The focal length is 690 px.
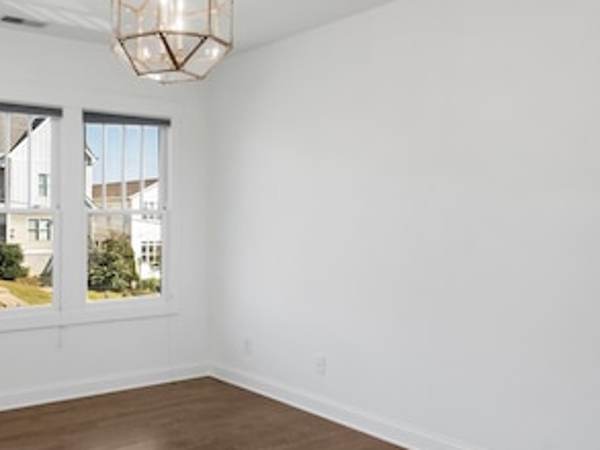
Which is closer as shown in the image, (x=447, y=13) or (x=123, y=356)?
(x=447, y=13)

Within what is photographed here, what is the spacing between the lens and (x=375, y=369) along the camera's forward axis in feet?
14.8

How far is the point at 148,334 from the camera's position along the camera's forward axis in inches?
214

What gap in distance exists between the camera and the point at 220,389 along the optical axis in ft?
17.7

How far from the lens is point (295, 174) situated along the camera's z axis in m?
5.08

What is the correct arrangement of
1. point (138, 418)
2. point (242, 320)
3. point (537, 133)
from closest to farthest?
point (537, 133)
point (138, 418)
point (242, 320)

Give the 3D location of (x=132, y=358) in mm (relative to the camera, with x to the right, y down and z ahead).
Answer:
(-1336, 1061, 5339)

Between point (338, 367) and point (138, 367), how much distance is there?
1.66m

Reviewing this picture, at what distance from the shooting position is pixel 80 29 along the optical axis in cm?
472

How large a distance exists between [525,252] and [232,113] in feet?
8.86

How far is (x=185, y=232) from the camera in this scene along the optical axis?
5693 mm

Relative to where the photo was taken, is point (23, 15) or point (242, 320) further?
point (242, 320)

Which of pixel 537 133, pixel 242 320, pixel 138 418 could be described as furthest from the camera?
pixel 242 320

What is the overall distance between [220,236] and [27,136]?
1.75 meters

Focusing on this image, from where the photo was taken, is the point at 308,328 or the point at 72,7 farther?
the point at 308,328

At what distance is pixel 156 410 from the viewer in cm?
476

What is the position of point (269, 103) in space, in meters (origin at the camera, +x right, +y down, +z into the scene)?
(-0.25, -0.92, 5.29)

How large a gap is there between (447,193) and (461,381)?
1066mm

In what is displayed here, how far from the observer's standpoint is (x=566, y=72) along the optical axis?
3623 mm

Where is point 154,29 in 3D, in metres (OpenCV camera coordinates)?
(-0.57, -0.76, 2.65)

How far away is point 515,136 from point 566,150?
0.29 metres

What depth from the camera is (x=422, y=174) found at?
4263mm

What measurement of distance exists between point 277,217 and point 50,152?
5.83ft
